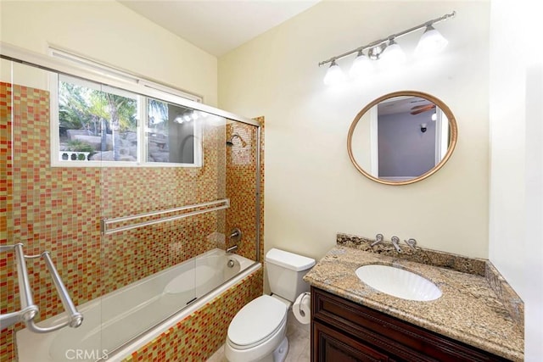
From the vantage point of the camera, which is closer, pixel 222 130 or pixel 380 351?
pixel 380 351

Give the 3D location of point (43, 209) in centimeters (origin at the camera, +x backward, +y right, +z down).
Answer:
(-126, -145, 18)

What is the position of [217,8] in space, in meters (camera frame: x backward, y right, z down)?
(-1.68, -0.46, -1.46)

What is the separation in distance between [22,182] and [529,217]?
2391 mm

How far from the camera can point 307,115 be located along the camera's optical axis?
1.70m

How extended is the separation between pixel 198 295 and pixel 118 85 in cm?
160

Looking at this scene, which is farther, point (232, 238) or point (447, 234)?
point (232, 238)

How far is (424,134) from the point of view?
1249 millimetres

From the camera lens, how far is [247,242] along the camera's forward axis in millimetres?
2133

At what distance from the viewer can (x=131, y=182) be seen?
1.68 m

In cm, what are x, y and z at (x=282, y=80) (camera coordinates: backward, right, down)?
(-185, 11, -94)

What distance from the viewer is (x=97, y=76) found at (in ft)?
3.67

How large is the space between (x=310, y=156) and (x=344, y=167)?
30 cm

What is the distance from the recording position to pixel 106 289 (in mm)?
1535

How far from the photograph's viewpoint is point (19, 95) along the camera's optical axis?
1.18 meters

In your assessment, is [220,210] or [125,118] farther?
[220,210]

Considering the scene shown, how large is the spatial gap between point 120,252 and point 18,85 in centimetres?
125

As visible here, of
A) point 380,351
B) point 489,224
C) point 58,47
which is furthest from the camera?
point 58,47

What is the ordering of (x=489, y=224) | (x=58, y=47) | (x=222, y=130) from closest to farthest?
(x=489, y=224), (x=58, y=47), (x=222, y=130)

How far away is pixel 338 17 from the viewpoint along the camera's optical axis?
1.54 meters

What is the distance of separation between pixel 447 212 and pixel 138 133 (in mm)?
2334

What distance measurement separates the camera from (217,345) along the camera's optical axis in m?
1.56

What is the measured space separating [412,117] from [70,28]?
2.44 meters
